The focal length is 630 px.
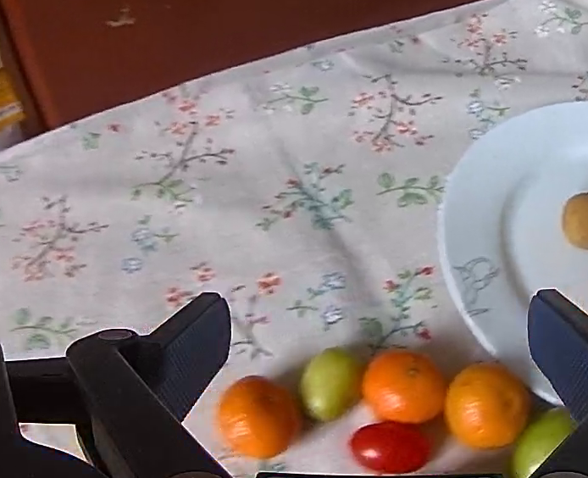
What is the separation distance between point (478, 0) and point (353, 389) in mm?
295

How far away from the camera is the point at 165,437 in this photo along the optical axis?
7.6 cm

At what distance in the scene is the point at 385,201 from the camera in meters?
0.322

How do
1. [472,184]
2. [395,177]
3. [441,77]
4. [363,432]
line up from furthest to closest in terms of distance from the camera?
1. [441,77]
2. [395,177]
3. [472,184]
4. [363,432]

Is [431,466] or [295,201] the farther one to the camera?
[295,201]

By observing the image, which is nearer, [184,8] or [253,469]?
[253,469]

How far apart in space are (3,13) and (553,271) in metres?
0.314

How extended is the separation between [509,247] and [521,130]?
0.250ft

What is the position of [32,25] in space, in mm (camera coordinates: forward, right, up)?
(306, -144, 109)

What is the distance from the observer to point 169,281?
0.303m

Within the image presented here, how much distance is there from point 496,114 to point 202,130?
6.76 inches

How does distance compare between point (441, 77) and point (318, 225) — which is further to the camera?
point (441, 77)

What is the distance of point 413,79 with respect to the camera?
36.2 cm

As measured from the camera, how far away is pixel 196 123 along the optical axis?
363 millimetres

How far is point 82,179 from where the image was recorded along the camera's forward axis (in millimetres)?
345

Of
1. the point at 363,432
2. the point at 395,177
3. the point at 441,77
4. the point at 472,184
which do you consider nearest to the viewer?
the point at 363,432

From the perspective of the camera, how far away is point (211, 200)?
33.0 centimetres

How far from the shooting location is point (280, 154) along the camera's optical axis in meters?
0.346

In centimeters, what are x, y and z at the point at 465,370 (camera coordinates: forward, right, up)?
(23.6, 6.5, -5.2)

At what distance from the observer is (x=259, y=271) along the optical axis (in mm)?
300

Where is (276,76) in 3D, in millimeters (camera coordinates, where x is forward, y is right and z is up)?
(372, -11, 97)

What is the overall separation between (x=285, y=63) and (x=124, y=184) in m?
0.123

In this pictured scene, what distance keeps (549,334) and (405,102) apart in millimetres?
249
